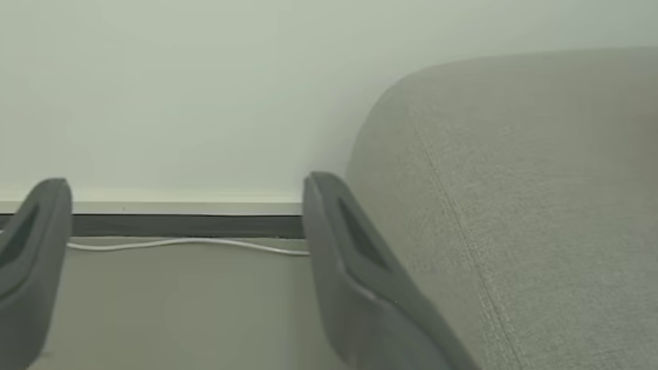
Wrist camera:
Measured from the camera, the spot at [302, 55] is 72.1 cm away.
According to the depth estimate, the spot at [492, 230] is 37.7 cm from the camera.
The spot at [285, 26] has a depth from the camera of 69.4 cm.
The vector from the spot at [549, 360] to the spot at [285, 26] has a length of 49.7 cm.
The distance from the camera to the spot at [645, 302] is 31.8 cm.
